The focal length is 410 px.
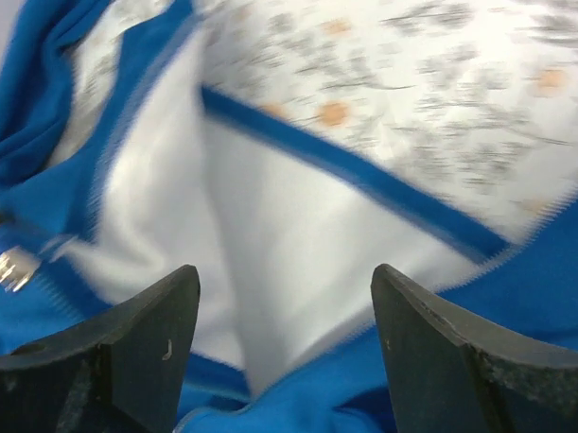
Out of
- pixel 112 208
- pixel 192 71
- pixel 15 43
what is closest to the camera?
pixel 112 208

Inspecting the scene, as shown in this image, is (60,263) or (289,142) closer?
(60,263)

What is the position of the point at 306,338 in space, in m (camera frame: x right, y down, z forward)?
(0.011, 0.082, 0.274)

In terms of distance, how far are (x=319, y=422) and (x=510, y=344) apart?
18.3 centimetres

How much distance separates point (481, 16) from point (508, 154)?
0.094 meters

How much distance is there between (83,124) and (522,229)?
1.266ft

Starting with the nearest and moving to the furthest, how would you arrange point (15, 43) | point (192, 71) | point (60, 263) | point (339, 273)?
point (60, 263) → point (192, 71) → point (339, 273) → point (15, 43)

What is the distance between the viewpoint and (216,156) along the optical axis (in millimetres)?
326

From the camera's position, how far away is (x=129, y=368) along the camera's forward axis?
3.27 inches

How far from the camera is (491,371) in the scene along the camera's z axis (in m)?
0.062

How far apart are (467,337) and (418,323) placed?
1.8cm

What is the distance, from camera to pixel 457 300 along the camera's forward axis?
210 mm

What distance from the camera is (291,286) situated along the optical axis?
0.934ft

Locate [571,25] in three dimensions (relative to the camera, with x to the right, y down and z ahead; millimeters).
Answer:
(167, -113, 242)

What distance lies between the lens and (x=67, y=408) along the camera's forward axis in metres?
0.061

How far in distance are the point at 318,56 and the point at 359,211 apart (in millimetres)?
124

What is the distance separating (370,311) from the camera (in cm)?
25.9

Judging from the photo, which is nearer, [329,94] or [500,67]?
[500,67]

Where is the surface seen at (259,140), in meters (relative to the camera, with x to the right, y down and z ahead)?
(-0.022, -0.058, 0.312)

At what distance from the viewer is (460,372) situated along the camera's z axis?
0.073m

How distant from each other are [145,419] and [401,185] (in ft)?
0.696

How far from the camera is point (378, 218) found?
0.878ft

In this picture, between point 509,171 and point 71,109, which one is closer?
point 509,171
